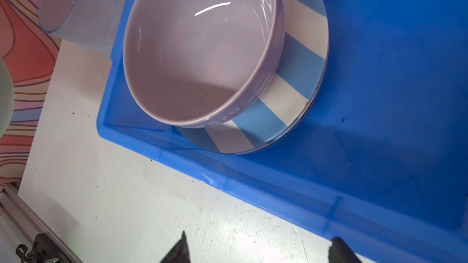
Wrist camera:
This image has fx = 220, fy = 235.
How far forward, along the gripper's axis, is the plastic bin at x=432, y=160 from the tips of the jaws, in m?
0.095 meters.
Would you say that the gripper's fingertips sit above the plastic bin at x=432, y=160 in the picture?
No.
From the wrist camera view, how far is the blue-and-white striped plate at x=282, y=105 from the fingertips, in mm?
136 millimeters.
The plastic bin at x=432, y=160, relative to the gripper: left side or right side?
Right.
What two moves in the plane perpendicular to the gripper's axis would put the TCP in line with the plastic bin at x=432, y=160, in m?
0.152 meters to the right / 0.026 meters down.
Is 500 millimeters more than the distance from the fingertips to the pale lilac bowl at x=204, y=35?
Yes.
